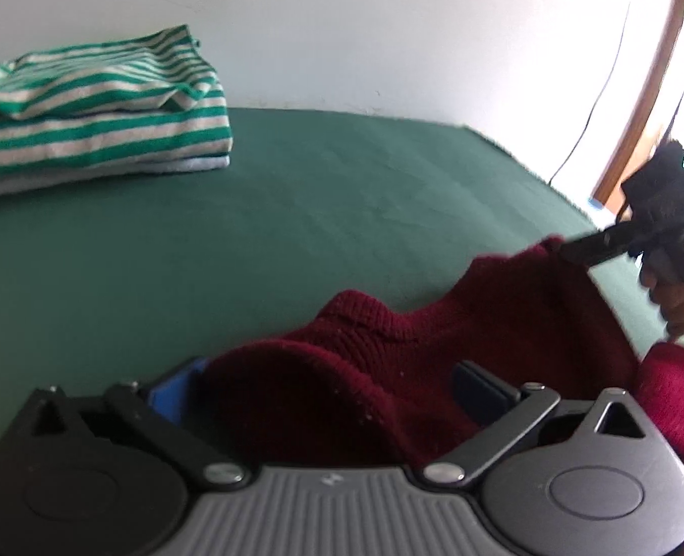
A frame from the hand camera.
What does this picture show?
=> A dark red knit garment lies on a green surface in front of a gripper, with folded striped cloth farther back and a hand holding a dark device at the right.
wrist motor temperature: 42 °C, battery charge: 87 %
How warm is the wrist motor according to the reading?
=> The wrist motor is at 42 °C.
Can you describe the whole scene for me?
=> A gripper's dark fingers reach in from the bottom of the view toward a maroon knit garment spread on a green surface. A folded green and white striped cloth sits at the back left against a pale wall. On the right, someone's hand is on a dark device whose tip meets the edge of the knit garment.
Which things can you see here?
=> I can see a maroon knit garment, a folded striped cloth, a green surface, a pale wall, a thin dark cord, a hand with a dark device, and gripper fingers.
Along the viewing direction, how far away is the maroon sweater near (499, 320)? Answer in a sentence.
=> It's roughly 21.2 centimeters from the lens.
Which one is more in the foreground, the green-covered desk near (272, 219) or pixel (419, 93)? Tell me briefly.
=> The green-covered desk near (272, 219), it seems.
